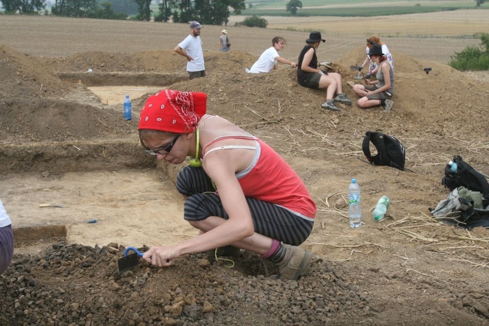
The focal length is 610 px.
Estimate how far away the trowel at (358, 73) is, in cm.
1241.8
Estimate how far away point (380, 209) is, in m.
6.215
